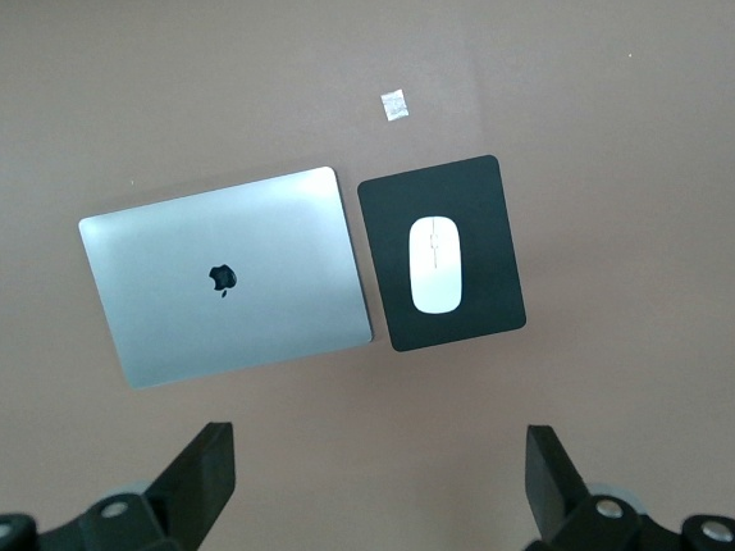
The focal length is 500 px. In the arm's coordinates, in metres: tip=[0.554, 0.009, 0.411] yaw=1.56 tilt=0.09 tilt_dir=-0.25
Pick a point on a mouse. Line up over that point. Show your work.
Mouse: pixel (437, 267)
Going straight down, the gripper lands at: (411, 240)
Gap right in the picture ≈ 0.029 m
Gap up in the picture ≈ -0.030 m
Picture right, in the arm's axes = (cos(yaw), sin(yaw)) = (cos(1.56), sin(1.56)) = (0.011, 1.000)
Picture up, in the arm's axes = (-sin(yaw), cos(yaw)) = (-1.000, 0.011)
Move = gap right × picture right + gap up × picture up = 0.029 × (0.011, 1.000) + (-0.030) × (-1.000, 0.011) = (0.030, 0.029) m
Target = tip + move = (0.554, 0.009) + (0.030, 0.029) = (0.584, 0.038) m
Distance to move = √(0.030² + 0.029²) = 0.042 m
Lined up to begin with (within 0.02 m)? 0.042 ≥ 0.02, so no
